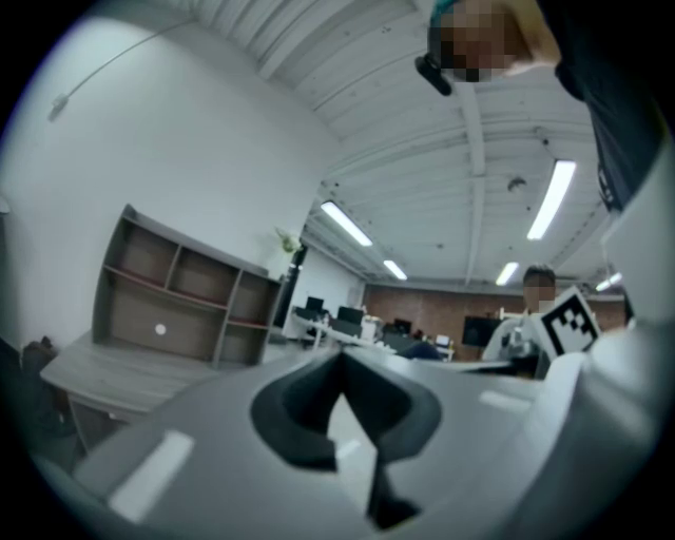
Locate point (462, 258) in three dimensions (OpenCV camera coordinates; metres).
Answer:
(2.775, -0.234, 3.024)

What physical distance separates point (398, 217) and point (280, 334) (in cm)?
362.9

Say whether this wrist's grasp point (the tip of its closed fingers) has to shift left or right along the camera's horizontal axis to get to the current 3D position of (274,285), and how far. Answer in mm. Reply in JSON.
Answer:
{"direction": "left", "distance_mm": 400}

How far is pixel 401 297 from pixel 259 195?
5.075m

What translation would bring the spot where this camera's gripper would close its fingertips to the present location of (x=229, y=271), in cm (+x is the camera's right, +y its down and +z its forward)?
(-60.5, -4.1, 66.4)

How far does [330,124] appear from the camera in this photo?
128.5cm

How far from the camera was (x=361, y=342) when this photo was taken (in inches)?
92.83

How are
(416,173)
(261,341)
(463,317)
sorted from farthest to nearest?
(463,317), (416,173), (261,341)

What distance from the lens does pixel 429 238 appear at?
2766mm

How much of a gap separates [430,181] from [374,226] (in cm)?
137.5

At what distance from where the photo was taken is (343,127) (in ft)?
4.221

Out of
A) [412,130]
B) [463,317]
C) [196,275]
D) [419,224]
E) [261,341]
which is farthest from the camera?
[463,317]

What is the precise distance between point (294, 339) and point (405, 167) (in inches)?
167.79

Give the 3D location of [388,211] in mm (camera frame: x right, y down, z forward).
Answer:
(805, -928, 2394)

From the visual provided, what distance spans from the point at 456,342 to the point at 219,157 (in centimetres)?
562.6

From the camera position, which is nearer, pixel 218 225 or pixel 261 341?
pixel 218 225

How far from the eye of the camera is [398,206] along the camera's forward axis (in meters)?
2.228

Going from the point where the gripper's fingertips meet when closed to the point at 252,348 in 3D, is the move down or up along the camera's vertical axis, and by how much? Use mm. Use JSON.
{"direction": "down", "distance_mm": 440}

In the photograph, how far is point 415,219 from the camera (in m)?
2.399

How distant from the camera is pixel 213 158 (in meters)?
0.648

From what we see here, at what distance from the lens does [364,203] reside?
7.786ft

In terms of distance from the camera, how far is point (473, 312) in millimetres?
3635

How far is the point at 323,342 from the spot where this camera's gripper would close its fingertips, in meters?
3.715

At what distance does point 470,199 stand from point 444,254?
1.733m

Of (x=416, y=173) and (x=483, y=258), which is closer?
(x=416, y=173)

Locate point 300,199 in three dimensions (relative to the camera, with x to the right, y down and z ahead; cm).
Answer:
(-28.7, -52.5, 112.4)

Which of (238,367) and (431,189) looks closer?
(238,367)
